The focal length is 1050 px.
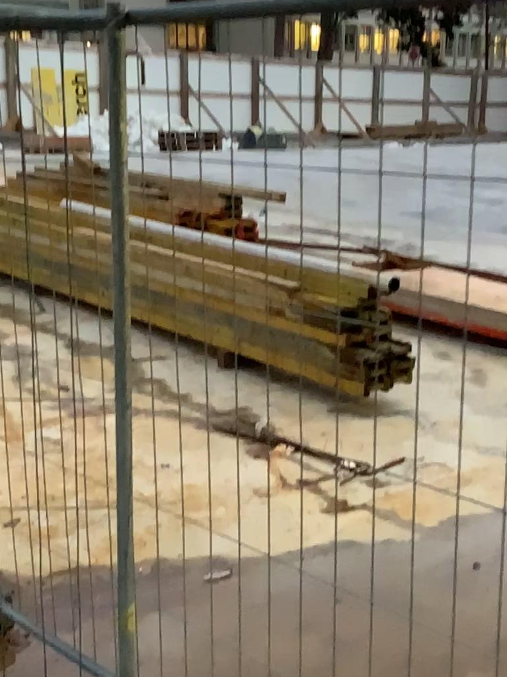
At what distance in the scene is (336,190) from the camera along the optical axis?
2.04 meters

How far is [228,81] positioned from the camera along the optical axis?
2237 millimetres

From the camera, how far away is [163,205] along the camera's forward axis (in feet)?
7.97

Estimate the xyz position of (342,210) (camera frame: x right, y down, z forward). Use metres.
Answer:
(0.17, -0.25, 2.04)

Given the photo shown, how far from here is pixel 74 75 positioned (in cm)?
266

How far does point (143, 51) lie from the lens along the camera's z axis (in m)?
2.40

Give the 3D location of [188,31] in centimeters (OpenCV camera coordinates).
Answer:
(-14, -66, 231)

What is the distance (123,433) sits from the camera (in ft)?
8.61

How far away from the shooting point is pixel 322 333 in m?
2.17

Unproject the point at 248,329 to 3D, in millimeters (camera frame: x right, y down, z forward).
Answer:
(-12, -20, 2329)

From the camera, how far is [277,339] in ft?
7.45

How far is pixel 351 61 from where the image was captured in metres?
1.97
